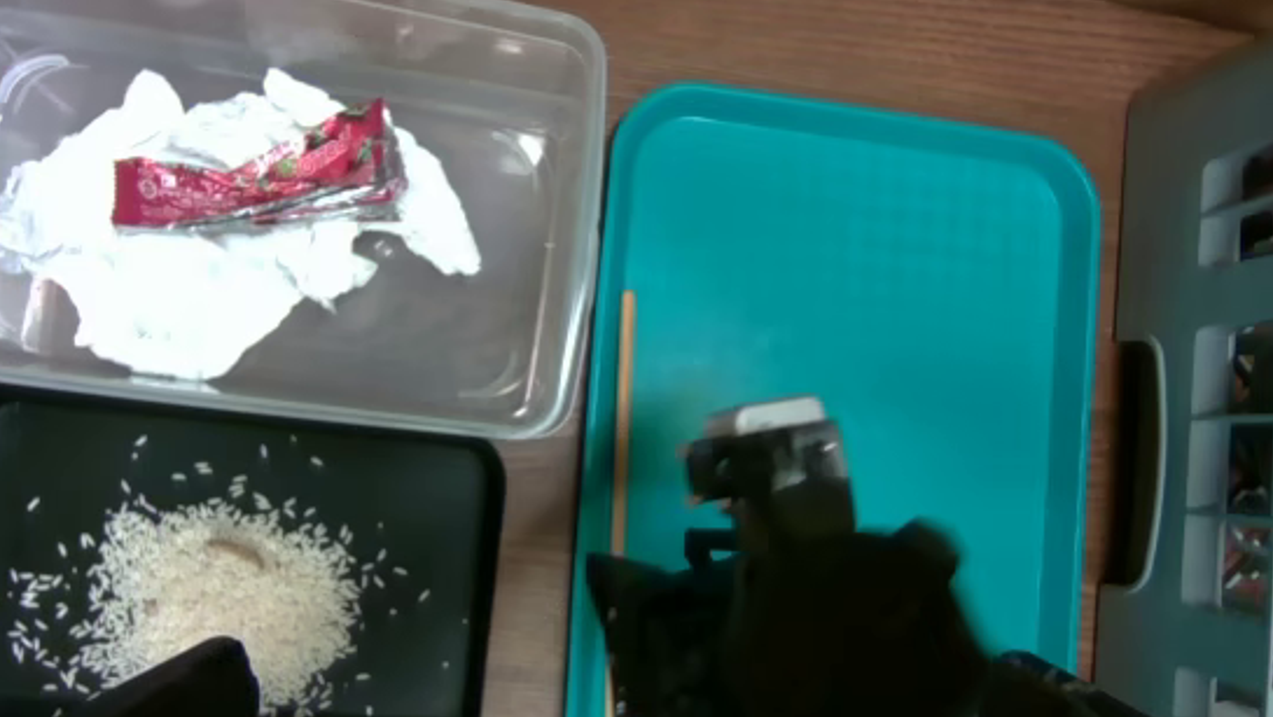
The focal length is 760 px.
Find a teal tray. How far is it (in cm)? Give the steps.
Location: (849, 246)
Edges: (595, 348), (1090, 395)
Apparent size = √((1090 - 595)² + (395 - 348)²) = 497 px
Actual size ≈ 30.3 cm
Depth = focal length · actual size / apparent size = 760 · 30.3 / 497 = 46.3 cm
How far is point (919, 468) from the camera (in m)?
0.46
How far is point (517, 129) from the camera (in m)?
0.42
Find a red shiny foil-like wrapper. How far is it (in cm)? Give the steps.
Location: (325, 176)
Edges: (112, 220), (397, 154)
Apparent size = √((397 - 112)² + (220 - 154)²) = 293 px
Actual size ≈ 13.3 cm
Depth = focal length · actual size / apparent size = 760 · 13.3 / 293 = 34.5 cm
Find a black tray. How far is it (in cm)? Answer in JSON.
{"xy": [8, 447], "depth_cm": 37.7}
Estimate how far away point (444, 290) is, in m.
0.41
